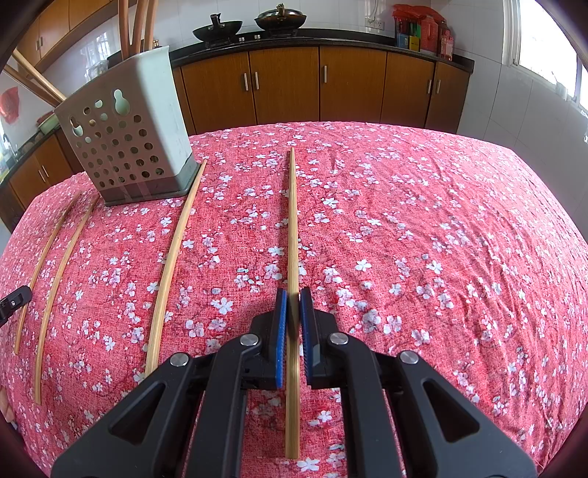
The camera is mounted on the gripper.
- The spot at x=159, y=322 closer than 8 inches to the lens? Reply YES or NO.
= YES
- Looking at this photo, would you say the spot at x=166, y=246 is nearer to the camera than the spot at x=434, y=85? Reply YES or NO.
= YES
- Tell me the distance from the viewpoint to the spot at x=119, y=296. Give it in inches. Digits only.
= 5.2
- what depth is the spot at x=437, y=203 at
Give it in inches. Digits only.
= 7.2
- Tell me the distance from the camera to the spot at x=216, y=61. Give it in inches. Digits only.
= 34.6
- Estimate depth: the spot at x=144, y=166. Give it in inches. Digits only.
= 6.8
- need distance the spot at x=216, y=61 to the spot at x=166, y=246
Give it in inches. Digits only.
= 48.3
